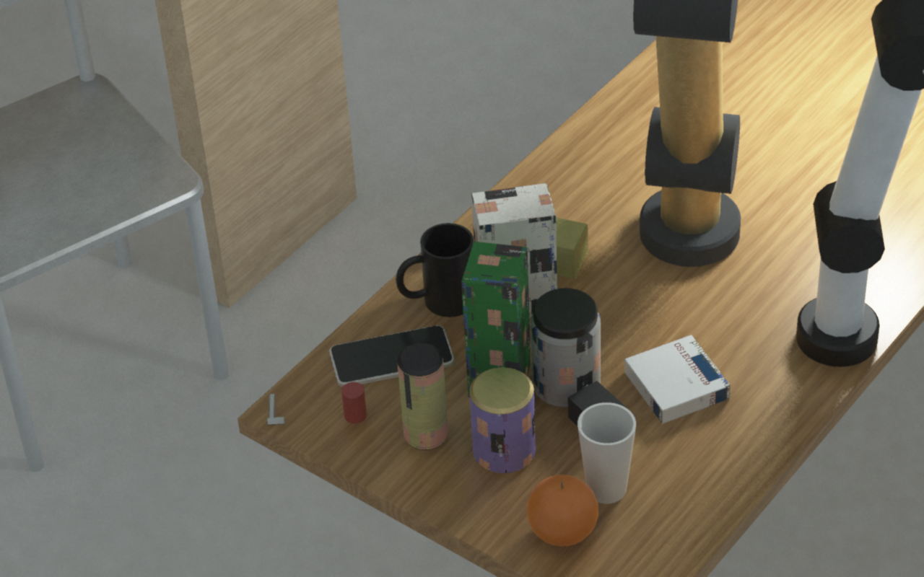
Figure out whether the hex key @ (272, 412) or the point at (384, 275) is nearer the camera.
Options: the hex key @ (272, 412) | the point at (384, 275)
the hex key @ (272, 412)
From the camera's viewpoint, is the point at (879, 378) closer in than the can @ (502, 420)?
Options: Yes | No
No
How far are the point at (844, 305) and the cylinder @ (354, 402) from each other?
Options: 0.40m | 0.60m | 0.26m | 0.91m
0.60m
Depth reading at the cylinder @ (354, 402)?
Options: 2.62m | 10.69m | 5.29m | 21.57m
2.62m
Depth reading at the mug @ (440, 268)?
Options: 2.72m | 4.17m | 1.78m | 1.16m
2.72m
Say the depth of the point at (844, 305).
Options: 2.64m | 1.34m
2.64m
